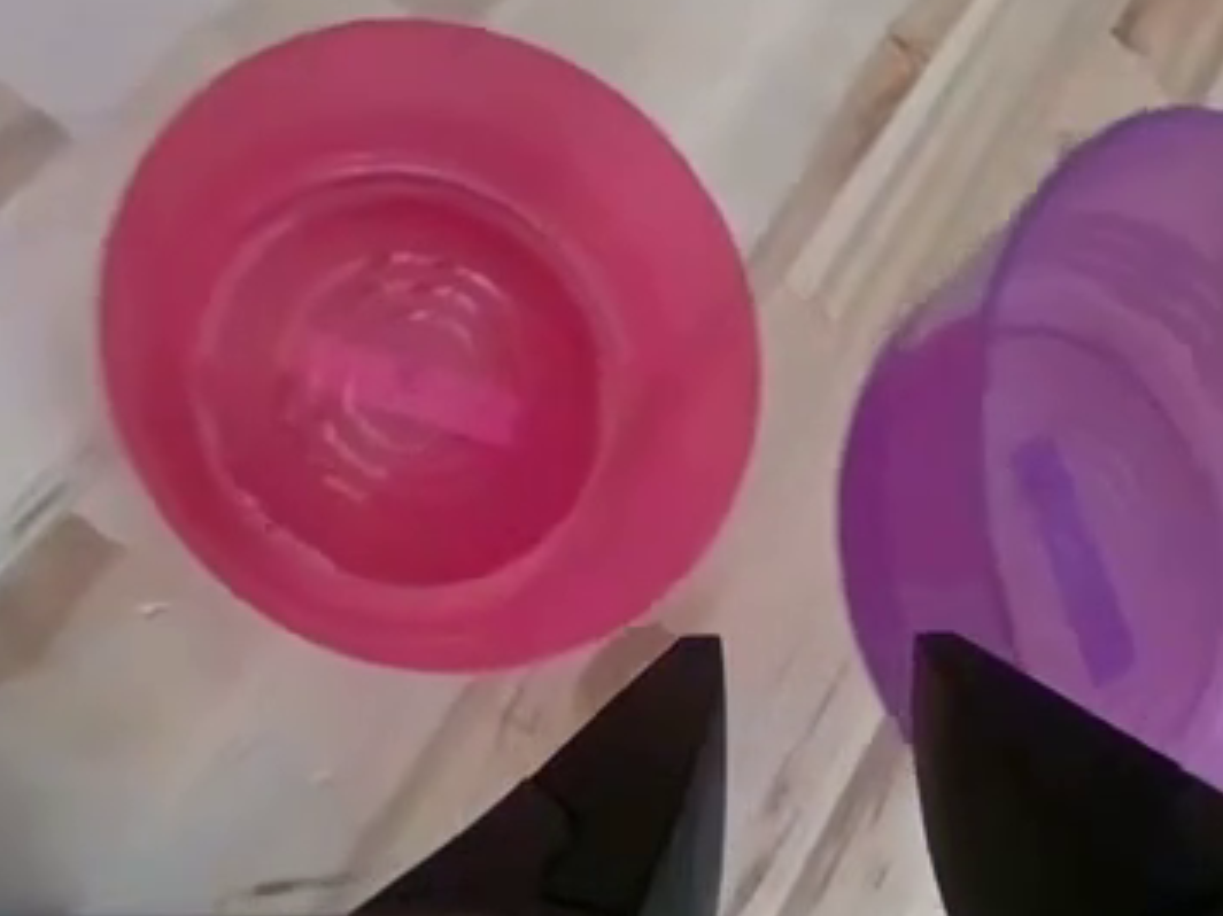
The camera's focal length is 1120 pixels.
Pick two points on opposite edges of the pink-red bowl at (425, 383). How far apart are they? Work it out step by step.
Real span ≈ 12.2 cm
Opposite edges: (428, 22), (428, 669)
Span in the image = 669 - 22 = 647 px
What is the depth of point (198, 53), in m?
0.226
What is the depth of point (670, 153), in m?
0.224
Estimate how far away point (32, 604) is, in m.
0.201
